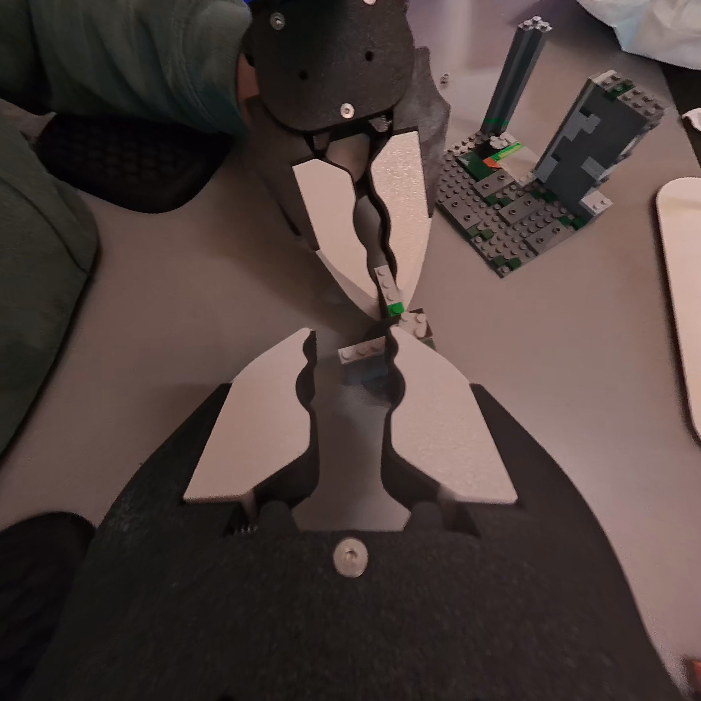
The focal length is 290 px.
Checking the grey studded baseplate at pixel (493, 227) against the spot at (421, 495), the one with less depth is the spot at (421, 495).
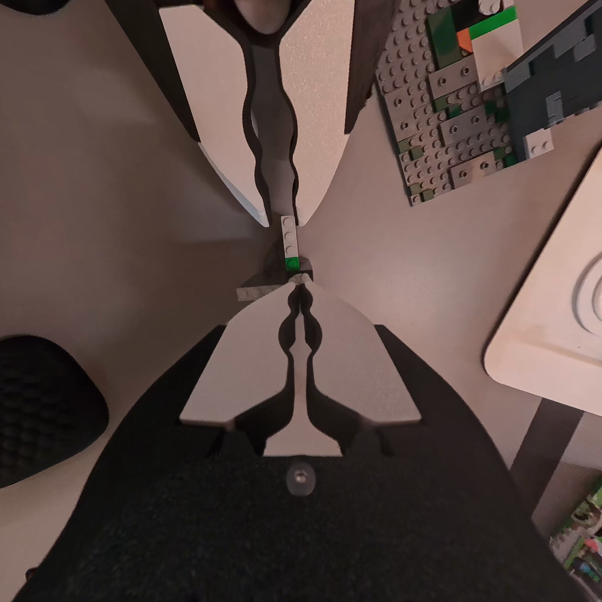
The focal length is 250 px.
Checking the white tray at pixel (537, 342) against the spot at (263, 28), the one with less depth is the spot at (263, 28).
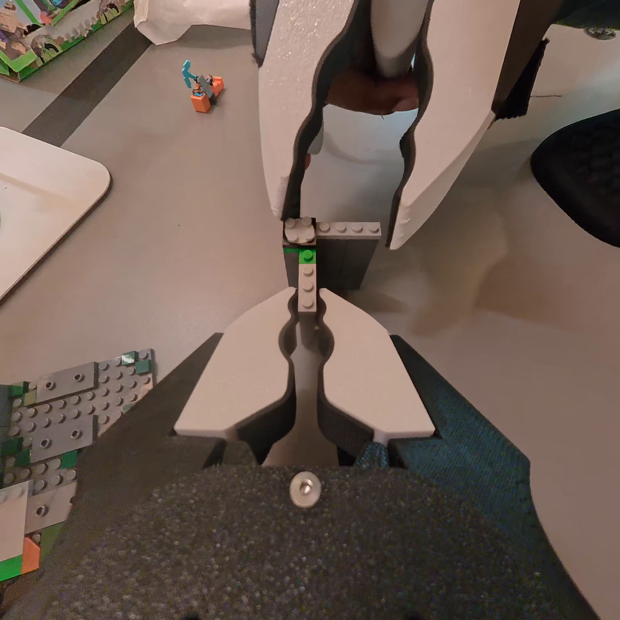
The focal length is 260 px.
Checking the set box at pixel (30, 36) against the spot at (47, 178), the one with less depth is the spot at (47, 178).
